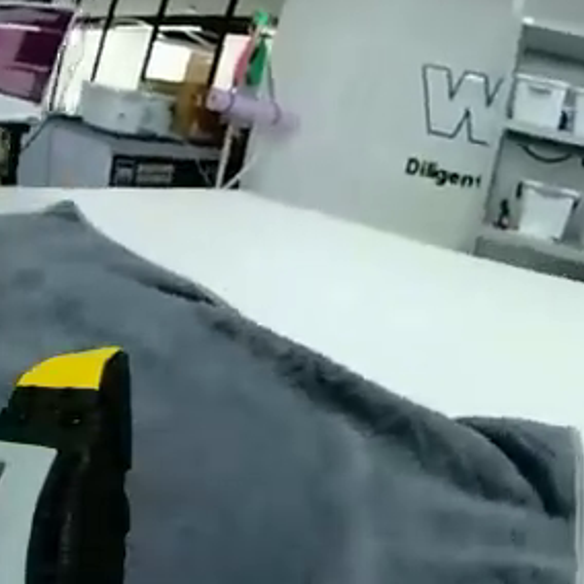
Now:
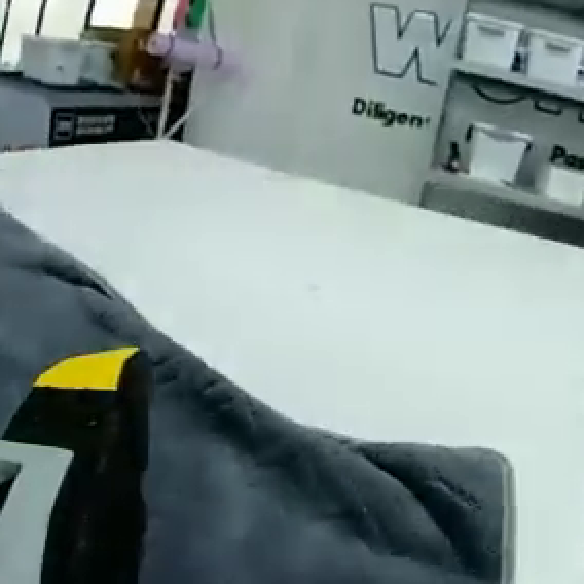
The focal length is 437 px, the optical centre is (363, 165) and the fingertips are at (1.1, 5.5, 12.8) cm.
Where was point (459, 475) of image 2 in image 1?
[540, 434]
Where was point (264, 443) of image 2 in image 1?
[381, 416]
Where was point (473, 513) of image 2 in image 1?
[551, 462]
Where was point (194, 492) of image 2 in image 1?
[323, 457]
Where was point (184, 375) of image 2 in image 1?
[309, 366]
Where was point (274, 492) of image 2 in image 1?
[390, 455]
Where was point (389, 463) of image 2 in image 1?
[485, 429]
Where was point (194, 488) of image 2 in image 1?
[323, 454]
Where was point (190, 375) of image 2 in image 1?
[315, 366]
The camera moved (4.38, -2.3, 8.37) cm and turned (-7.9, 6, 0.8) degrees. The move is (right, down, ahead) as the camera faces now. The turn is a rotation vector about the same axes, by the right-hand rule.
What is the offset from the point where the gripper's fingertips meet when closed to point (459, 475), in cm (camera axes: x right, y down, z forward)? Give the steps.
Match in image 1: (540, 434)
Lens distortion: large, but it has little effect on this depth
With the camera's turn undone = (540, 434) rotated by (7.9, -6, -0.8) degrees = (482, 348)
Parallax in y = 348 - 475 = -127 px
Pixels from centre = 348 - 165 = 183 px
Depth = (focal length · move down - pixels from centre · move ahead) / parallax = (437 · (-2.3) - 183 · 8.37) / (-127) = (-1005.1 - 1531.71) / (-127) = -2536.81 / (-127) = 20.0 cm
Right of the camera ≈ 5.5 cm
Down from the camera ≈ 17.8 cm
Offset = (right, down, depth) - fingertips = (5.5, 17.8, 20.0) - (1.1, 5.5, 12.8) = (4.4, 12.3, 7.2) cm
Would the fingertips close on that exact spot? no
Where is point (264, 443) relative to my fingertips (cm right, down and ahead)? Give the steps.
Match in image 1: (381, 416)
Lens distortion: too large to triangulate
Depth ≈ 21.5 cm
Right of the camera ≈ -5.9 cm
Down from the camera ≈ 16.4 cm
Offset = (right, down, depth) - fingertips = (-5.9, 16.4, 21.5) - (1.1, 5.5, 12.8) = (-7.0, 10.9, 8.7) cm
Would the fingertips close on that exact spot? no
